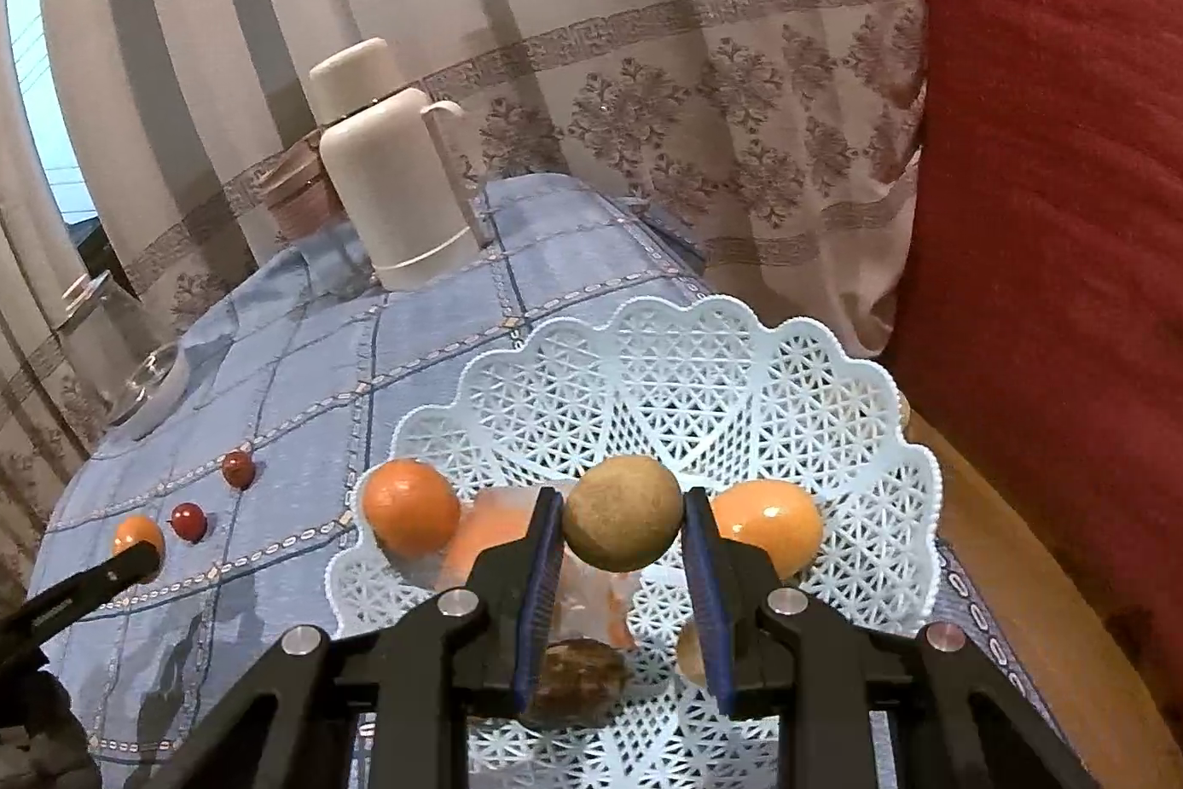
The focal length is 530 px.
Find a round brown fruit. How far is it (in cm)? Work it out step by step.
Location: (622, 512)
Endpoints: (563, 513), (682, 513)
Size in pixels = 682 - 563 = 119 px
Actual size ≈ 2.7 cm
Depth = focal length × actual size / size in pixels = 530 × 2.7 / 119 = 12.0 cm
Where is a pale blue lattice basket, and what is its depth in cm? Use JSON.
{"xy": [710, 369], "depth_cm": 23.5}
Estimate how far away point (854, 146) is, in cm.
76.8
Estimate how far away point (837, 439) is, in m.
0.19
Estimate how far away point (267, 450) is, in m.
0.34
